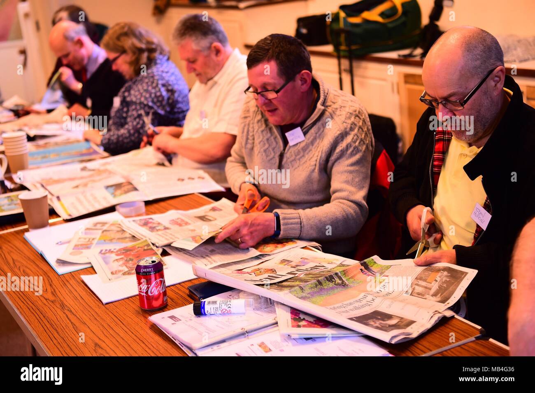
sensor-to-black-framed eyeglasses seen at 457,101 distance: 6 feet
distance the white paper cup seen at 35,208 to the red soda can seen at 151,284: 2 feet
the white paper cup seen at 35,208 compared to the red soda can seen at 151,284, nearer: The red soda can
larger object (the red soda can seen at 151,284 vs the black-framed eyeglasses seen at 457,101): The black-framed eyeglasses
